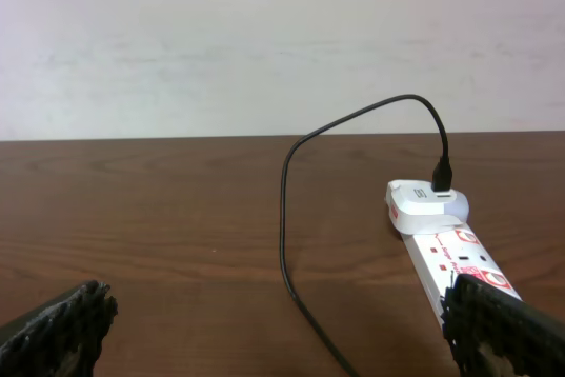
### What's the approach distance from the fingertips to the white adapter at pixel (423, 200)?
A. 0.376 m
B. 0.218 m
B

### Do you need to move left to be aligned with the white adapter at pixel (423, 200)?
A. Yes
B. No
B

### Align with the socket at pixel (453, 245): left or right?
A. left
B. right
B

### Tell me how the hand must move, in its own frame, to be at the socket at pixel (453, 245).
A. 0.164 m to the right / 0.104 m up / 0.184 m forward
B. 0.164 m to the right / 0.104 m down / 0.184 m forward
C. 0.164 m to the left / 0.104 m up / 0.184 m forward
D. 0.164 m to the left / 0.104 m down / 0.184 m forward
B

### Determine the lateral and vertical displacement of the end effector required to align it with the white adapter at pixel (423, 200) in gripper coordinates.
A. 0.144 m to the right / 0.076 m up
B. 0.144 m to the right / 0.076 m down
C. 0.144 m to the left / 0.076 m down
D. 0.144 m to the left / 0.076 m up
B

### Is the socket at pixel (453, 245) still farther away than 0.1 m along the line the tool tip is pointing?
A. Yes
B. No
A

